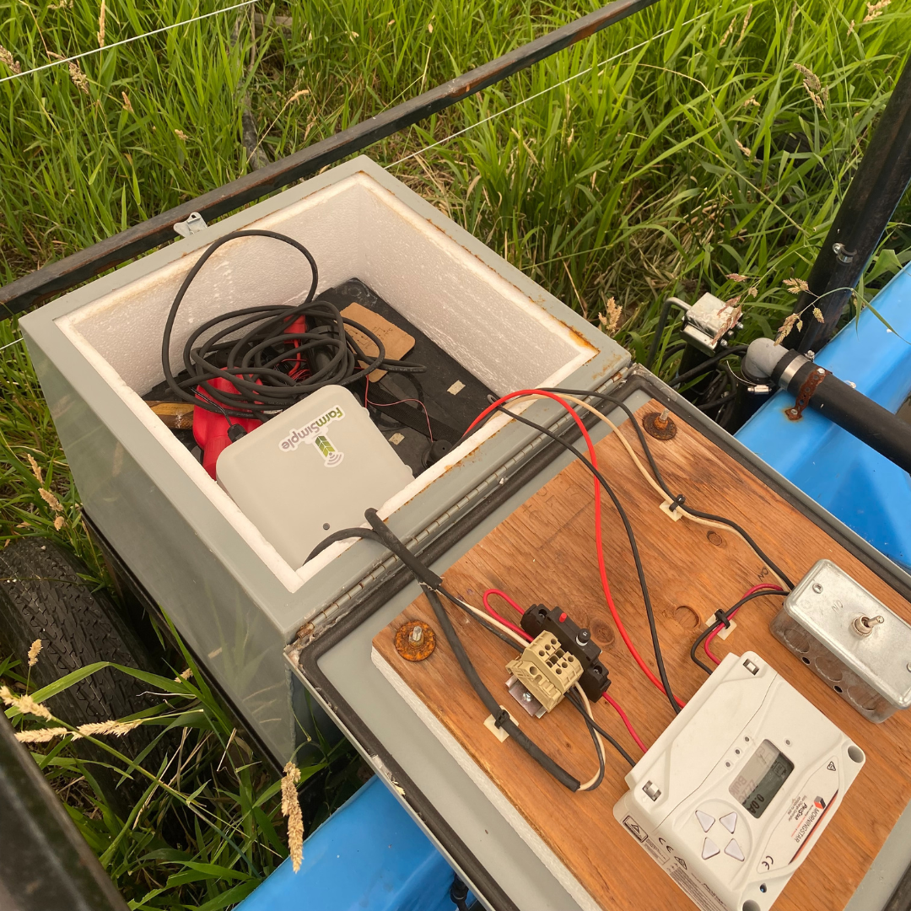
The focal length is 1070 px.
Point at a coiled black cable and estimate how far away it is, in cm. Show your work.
Position in the image: (269, 349)
Edge pixels: (161, 353), (423, 367)
Size in pixels = sqrt((423 - 161)**2 + (367 - 353)**2) = 262 px
True size ~ 27.0 cm
Distance from the camera = focal length * true size / size in pixels = 1070 * 27.0 / 262 = 110.3 cm
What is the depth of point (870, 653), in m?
0.784
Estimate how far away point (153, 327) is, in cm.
103.7
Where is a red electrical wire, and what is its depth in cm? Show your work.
Position in the image: (599, 520)
Edge pixels: (527, 389), (681, 706)
Size in pixels = sqrt((681 - 527)**2 + (706 - 389)**2) = 352 px
True size ~ 27.4 cm
Distance from the camera = focal length * true size / size in pixels = 1070 * 27.4 / 352 = 83.3 cm
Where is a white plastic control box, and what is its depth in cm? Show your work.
Position in the image: (310, 471)
Edge pixels: (238, 504), (384, 439)
Size in pixels = sqrt((384 - 238)**2 + (504 - 439)**2) = 160 px
True size ~ 14.3 cm
Distance from the camera = focal length * true size / size in pixels = 1070 * 14.3 / 160 = 95.6 cm
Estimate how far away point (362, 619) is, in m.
0.840
